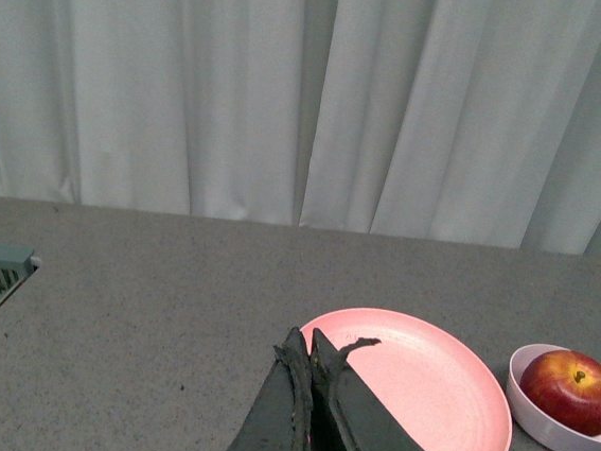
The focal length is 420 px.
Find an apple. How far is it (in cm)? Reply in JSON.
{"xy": [562, 380], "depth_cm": 39.6}
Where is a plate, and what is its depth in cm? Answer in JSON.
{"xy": [429, 380], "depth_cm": 46.0}
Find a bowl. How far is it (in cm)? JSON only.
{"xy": [564, 440], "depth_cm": 38.6}
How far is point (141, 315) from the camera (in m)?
0.533
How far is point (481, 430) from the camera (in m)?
0.408
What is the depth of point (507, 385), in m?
0.440
